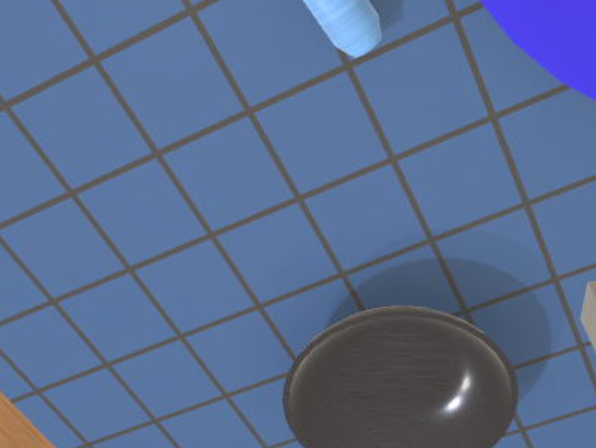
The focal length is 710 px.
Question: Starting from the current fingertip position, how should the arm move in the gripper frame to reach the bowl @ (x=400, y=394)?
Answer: 35 millimeters right, 184 millimeters down and 182 millimeters forward, relative to the hand.

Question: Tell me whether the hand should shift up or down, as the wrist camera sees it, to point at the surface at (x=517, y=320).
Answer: Looks like down.

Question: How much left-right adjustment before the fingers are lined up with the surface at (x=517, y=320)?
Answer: For the surface at (x=517, y=320): 88 millimeters right.

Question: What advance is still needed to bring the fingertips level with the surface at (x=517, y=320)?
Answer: 185 millimeters from the fingertips.

